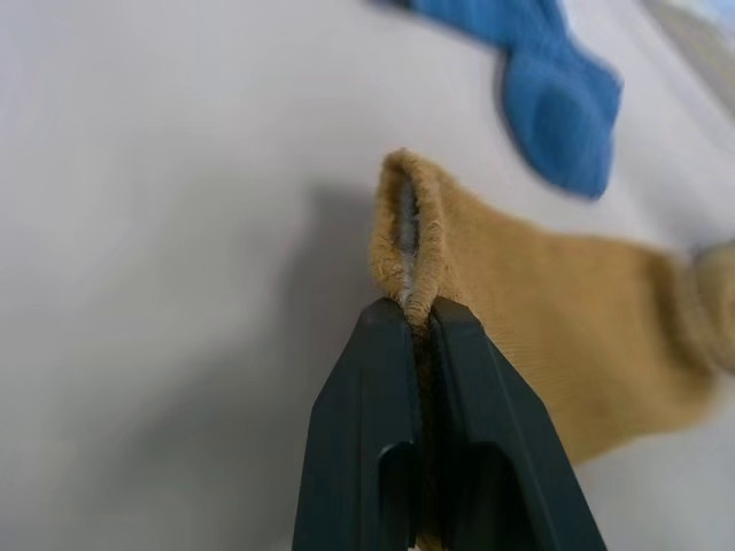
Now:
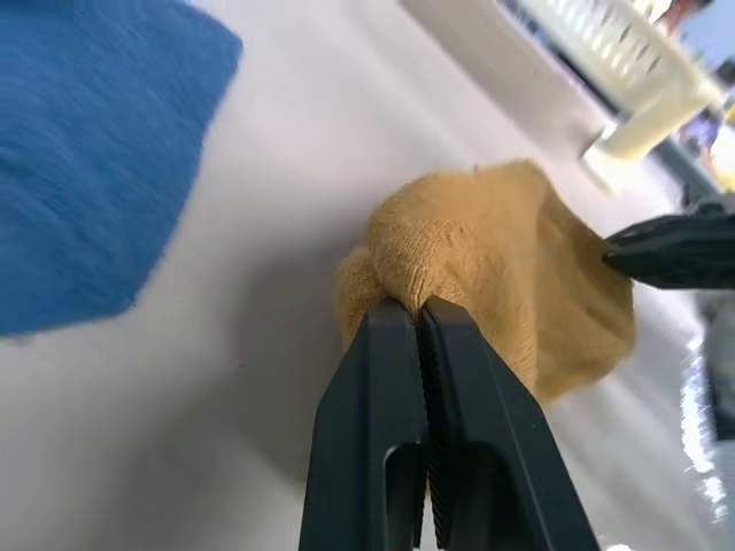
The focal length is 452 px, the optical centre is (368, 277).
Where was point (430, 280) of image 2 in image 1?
moved
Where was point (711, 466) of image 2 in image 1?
out of view
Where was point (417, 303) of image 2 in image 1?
moved
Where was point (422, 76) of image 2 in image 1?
[714, 121]
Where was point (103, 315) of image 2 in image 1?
[586, 186]
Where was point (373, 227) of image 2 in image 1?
moved
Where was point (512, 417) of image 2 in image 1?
on the gripper
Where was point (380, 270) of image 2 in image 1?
moved
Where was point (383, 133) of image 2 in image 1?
[692, 151]
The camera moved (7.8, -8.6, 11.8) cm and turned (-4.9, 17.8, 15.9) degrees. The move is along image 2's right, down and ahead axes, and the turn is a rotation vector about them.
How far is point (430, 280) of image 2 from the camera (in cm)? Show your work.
Match in image 1: it moved, so can't triangulate
Depth ≈ 9.9 cm
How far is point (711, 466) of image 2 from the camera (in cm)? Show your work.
Match in image 1: out of view, so can't triangulate
Depth ≈ 21.6 cm
